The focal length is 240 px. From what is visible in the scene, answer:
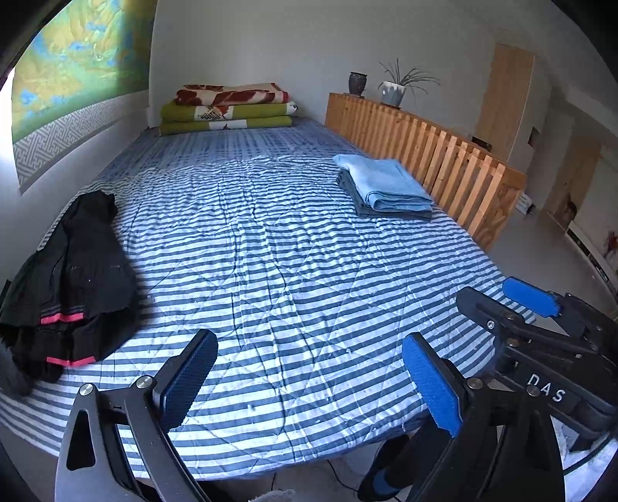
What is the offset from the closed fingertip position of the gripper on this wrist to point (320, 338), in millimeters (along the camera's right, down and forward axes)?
(17, 83, 222)

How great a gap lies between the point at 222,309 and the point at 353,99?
4.597ft

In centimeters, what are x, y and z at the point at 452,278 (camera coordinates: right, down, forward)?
(33.6, 4.0, 48.5)

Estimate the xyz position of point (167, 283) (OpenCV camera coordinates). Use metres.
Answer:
(-0.265, 0.040, 0.386)

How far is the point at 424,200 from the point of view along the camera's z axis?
0.64 metres

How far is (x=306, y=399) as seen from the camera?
0.28m

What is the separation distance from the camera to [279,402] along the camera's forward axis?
0.892 ft

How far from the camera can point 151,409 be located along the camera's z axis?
0.198 ft

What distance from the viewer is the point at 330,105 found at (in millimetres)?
1438

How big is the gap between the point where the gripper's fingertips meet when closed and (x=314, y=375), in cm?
21.5

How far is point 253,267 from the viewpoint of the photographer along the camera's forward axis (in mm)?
442

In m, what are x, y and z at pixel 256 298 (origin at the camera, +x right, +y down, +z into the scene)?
(-0.089, 0.061, 0.392)

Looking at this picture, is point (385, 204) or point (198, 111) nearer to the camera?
point (385, 204)

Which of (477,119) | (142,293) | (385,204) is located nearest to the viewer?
(142,293)

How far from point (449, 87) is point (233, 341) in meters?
3.11

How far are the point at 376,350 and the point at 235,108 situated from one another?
58.40 inches

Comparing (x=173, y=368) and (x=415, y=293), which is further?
(x=415, y=293)

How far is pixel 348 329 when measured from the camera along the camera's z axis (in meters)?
0.37

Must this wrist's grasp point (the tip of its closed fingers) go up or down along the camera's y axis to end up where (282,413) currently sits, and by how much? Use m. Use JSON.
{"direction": "down", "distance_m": 0.160}

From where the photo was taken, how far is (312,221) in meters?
0.57

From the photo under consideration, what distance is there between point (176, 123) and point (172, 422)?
1598mm

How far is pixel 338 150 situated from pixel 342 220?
2.305 ft

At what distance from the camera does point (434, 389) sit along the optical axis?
3.21 inches

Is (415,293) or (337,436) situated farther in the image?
(415,293)

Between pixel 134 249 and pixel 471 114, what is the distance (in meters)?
3.58

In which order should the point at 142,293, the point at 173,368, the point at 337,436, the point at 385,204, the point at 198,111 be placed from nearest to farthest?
1. the point at 173,368
2. the point at 337,436
3. the point at 142,293
4. the point at 385,204
5. the point at 198,111

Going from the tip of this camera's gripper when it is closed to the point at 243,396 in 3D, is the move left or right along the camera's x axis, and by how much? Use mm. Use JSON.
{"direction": "left", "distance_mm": 87}
